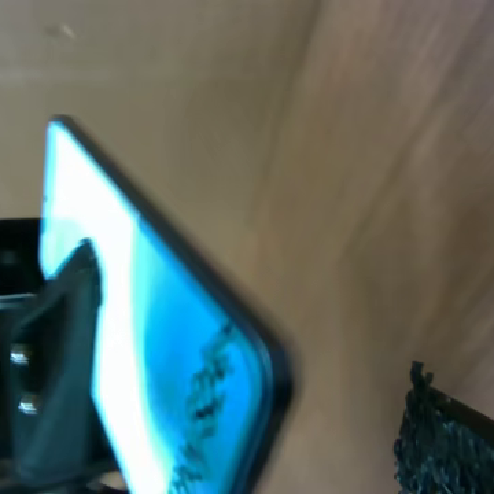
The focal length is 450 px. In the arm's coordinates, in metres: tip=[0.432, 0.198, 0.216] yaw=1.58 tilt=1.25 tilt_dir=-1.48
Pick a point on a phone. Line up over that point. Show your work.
Phone: at (191, 369)
Going straight down, the gripper lands at: (191, 408)
Offset right in the image ≈ -0.002 m
Offset up in the image ≈ 0.009 m
Image right, in the arm's axes = (cos(yaw), sin(yaw)) = (cos(1.58), sin(1.58)) = (-0.009, 1.000)
Image up, in the arm's axes = (-sin(yaw), cos(yaw)) = (-1.000, -0.009)
Move = offset right · image right + offset up · image up = -0.002 · (-0.009, 1.000) + 0.009 · (-1.000, -0.009) = (-0.009, -0.002) m
New position = tip + move = (0.432, 0.198) + (-0.009, -0.002) = (0.423, 0.196) m
Distance to move = √((-0.009)² + (-0.002)²) = 0.009 m
Already lined up (within 0.02 m)? 0.009 < 0.02, so yes
